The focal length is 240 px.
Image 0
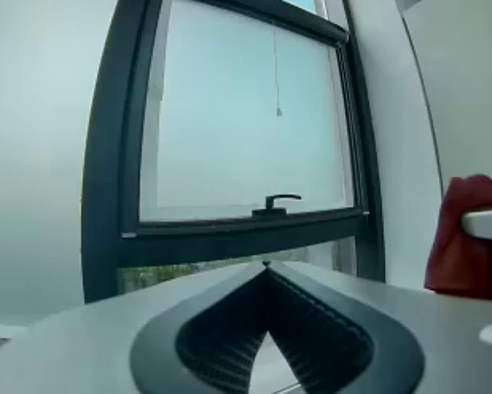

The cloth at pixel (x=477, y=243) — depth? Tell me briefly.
It's 16.4 centimeters away.
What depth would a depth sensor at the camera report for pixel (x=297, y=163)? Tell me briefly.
85.6 centimeters or so.
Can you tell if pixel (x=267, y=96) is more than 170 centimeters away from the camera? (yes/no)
No
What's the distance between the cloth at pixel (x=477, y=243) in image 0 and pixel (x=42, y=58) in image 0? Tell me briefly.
Close to 94.6 centimeters.
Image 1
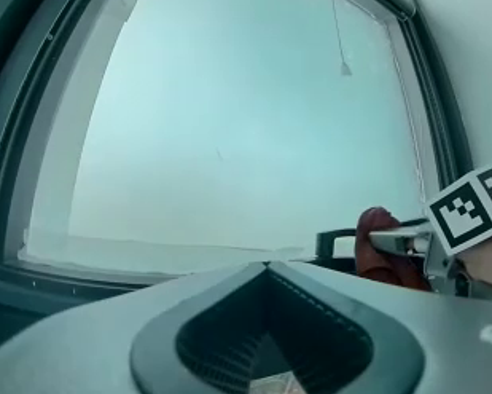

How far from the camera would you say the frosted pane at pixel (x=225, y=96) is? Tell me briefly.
Approximately 34.2 centimeters.
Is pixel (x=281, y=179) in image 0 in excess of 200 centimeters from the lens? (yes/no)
No
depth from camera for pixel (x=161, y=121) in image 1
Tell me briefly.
Roughly 30.1 centimeters from the viewpoint.
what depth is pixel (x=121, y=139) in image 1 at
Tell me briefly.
The depth is 27.9 centimeters.
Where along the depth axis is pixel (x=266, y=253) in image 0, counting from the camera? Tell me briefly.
About 71.1 centimeters from the camera.
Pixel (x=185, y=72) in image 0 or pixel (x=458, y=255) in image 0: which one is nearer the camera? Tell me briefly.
That would be pixel (x=458, y=255) in image 0.
